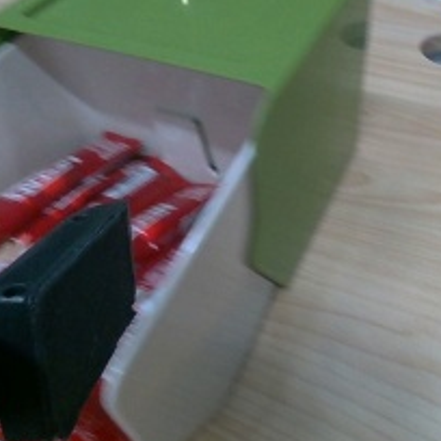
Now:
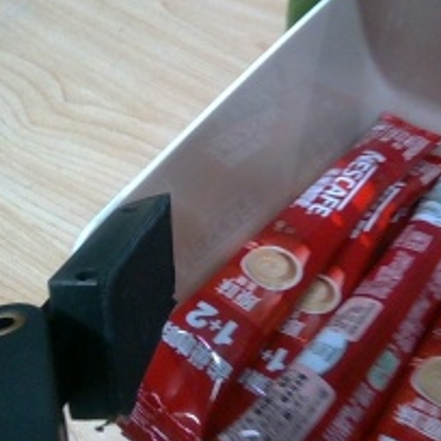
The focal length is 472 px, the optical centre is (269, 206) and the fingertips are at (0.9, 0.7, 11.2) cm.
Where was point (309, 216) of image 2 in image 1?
[7, 202]
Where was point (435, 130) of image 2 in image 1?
[135, 137]
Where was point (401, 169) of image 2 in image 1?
[97, 166]
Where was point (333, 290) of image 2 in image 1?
[19, 246]
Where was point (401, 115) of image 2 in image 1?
[115, 131]
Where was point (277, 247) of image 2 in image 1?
out of view
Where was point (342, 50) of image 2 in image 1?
[32, 90]
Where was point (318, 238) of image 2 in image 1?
[8, 214]
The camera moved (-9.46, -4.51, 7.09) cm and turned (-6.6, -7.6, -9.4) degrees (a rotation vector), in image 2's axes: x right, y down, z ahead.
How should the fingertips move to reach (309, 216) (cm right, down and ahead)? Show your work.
In image 1: (7, 202)
Lens distortion: small
With the camera's turn undone = (7, 202) rotated by (6.6, 7.6, 9.4) degrees = (89, 114)
Shift in x = 89 - 309 = -220 px
Pixels from centre = 89 - 269 = -180 px
Depth = (focal length · move right - pixels from centre · move ahead) / shift = (472 · (-9.46) - (-180) · 7.09) / (-220) = (-4465.12 - (-1276.2)) / (-220) = -3188.92 / (-220) = 14.5 cm
Right of the camera = (x - centre x) · depth / focal length = (309 - 269) · 14.5 / 472 = 1.2 cm
Down from the camera = (y - centre y) · depth / focal length = (216 - 206) · 14.5 / 472 = 0.3 cm
Offset = (right, down, depth) - fingertips = (1.2, 0.3, 14.5) - (0.9, 0.7, 11.2) = (0.3, -0.4, 3.3) cm
Between the fingers? no
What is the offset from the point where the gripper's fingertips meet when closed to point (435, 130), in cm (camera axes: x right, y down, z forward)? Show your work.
In image 1: (135, 137)
Lens distortion: small
With the camera's turn undone = (135, 137) rotated by (6.6, 7.6, 9.4) degrees = (215, 67)
Shift in x = 215 - 435 = -220 px
Pixels from centre = 215 - 269 = -54 px
Depth = (focal length · move right - pixels from centre · move ahead) / shift = (472 · (-9.46) - (-54) · 7.09) / (-220) = (-4465.12 - (-382.86)) / (-220) = -4082.26 / (-220) = 18.6 cm
Right of the camera = (x - centre x) · depth / focal length = (435 - 269) · 18.6 / 472 = 6.5 cm
Down from the camera = (y - centre y) · depth / focal length = (130 - 206) · 18.6 / 472 = -3.0 cm
Offset = (right, down, depth) - fingertips = (6.5, -3.0, 18.6) - (0.9, 0.7, 11.2) = (5.6, -3.7, 7.4) cm
Between the fingers? no
